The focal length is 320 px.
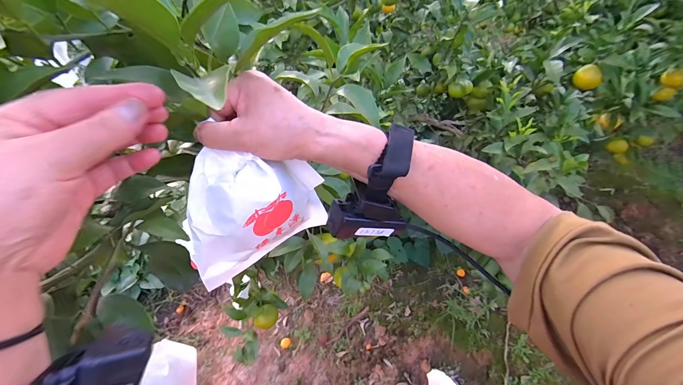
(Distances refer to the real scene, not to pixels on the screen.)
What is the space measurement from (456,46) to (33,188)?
3.782 feet

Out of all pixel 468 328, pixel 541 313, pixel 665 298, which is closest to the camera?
pixel 665 298

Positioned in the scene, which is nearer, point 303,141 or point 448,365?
point 303,141

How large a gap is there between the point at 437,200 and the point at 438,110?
1.326 meters

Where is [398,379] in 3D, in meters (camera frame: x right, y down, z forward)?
(0.236, 0.771, 1.308)

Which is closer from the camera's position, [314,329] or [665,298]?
[665,298]

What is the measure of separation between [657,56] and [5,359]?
5.599 feet

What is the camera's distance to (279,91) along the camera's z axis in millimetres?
251

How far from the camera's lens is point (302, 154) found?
256 millimetres

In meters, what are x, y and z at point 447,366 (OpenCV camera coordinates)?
(0.451, 0.737, 1.345)

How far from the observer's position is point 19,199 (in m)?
0.145

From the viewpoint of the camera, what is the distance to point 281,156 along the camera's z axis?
0.834 feet

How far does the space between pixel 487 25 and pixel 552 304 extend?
196.7 centimetres

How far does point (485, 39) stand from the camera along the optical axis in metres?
1.845

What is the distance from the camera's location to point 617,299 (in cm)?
21.5

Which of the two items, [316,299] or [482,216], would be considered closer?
[482,216]

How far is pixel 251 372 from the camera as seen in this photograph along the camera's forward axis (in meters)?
1.410

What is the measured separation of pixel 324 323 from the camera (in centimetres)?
155.8

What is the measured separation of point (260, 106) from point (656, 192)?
9.006 ft

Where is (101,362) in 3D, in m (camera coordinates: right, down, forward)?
(-0.128, 0.091, 0.169)

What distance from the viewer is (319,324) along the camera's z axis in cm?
155.7

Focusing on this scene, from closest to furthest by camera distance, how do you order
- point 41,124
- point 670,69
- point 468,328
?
point 41,124, point 670,69, point 468,328

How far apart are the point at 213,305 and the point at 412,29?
1.664 metres
